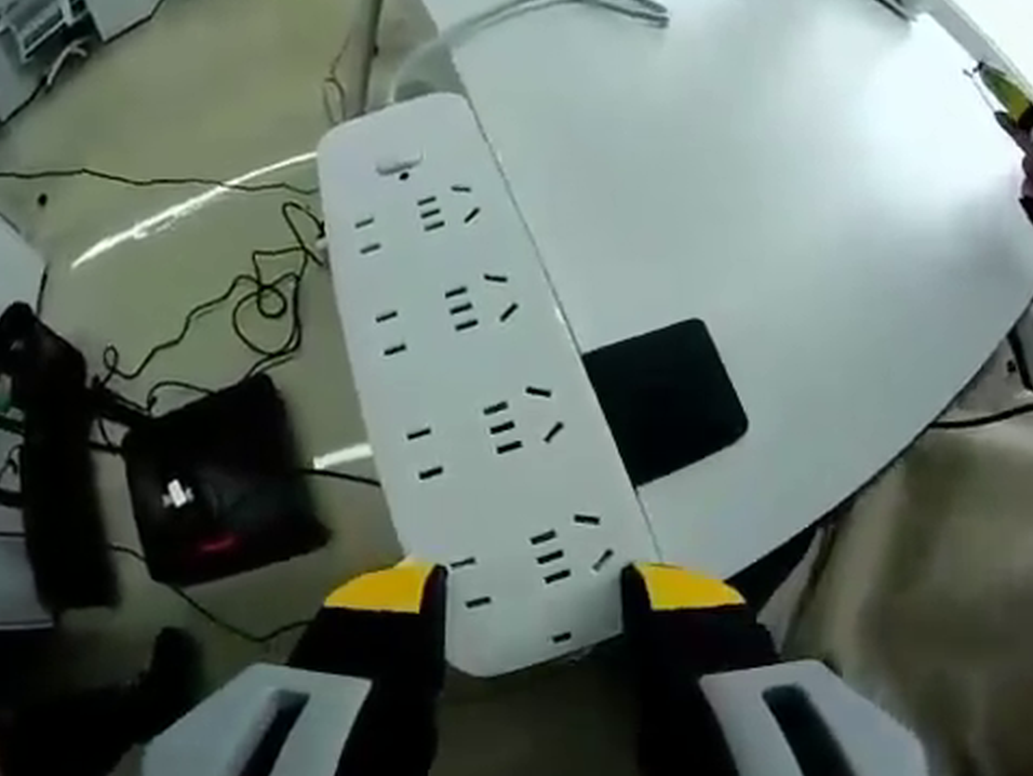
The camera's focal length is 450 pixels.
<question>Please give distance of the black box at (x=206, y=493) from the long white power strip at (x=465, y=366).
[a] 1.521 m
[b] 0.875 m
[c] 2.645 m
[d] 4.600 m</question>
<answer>b</answer>
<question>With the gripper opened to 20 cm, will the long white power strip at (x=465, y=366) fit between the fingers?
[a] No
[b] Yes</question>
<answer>b</answer>
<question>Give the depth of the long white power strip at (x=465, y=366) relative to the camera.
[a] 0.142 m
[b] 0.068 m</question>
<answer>a</answer>
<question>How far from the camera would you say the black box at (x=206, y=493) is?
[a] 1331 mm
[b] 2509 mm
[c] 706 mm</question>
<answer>c</answer>
